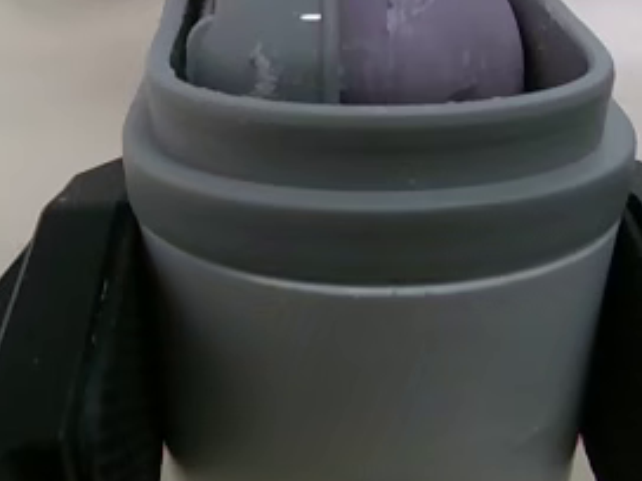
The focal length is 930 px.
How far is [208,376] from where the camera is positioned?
7.6cm

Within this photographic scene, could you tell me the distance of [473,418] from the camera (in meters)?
0.074

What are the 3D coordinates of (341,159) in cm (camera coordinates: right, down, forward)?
(0.1, -0.6, 6.4)

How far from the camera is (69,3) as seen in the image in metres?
0.353

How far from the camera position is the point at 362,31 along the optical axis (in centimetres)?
7.0

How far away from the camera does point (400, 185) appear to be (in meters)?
0.065

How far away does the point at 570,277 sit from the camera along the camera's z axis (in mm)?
71

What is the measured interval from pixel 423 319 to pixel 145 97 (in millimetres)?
29

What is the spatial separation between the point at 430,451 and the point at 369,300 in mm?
15

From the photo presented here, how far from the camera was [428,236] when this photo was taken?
0.065 metres

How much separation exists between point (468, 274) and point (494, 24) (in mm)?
21

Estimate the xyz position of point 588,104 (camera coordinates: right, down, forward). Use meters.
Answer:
(0.019, -0.010, 0.068)

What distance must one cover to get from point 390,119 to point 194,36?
0.020 meters

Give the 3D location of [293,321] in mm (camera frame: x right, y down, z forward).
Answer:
(-2, 6, 69)

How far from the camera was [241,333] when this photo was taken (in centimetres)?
7.1

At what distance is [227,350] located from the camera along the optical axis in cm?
7.3
